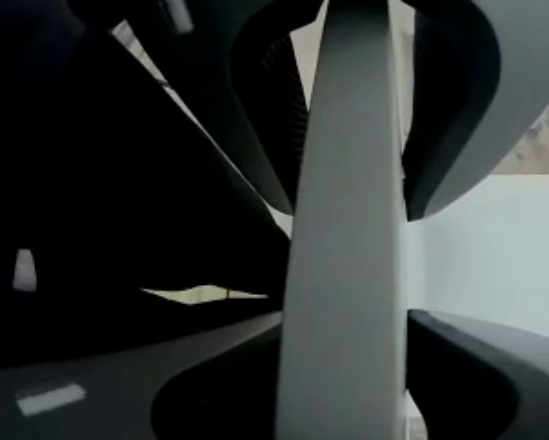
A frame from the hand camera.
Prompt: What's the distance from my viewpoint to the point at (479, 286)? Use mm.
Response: 348 mm

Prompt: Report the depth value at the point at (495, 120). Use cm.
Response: 5.9 cm

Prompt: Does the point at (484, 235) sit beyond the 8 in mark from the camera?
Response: yes

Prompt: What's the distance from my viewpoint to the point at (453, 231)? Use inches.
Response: 15.2 in

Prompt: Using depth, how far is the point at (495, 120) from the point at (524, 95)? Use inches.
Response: 0.5 in

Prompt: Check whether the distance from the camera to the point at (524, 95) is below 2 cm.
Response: no

